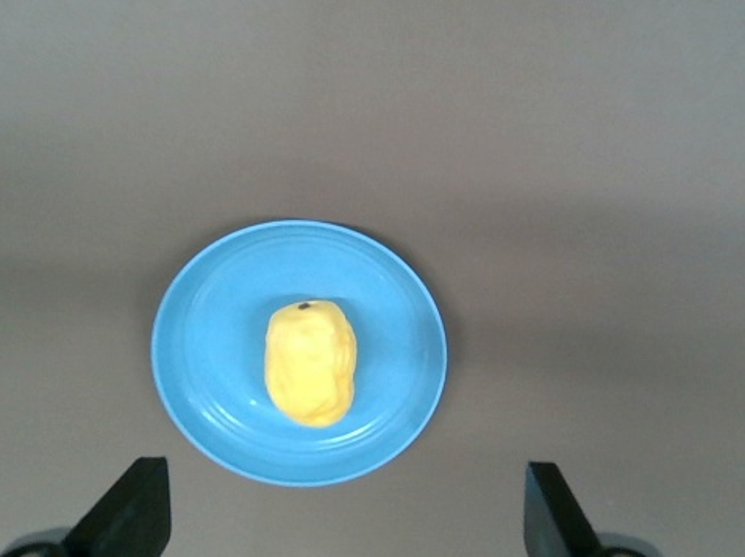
If a gripper can open just wide enough to grasp the light-blue plate seen at (x=269, y=266), can it open wide enough to grasp the yellow potato?
Yes.

Answer false or true: the yellow potato would be the shorter one if set beside the light-blue plate seen at (x=269, y=266).
True.

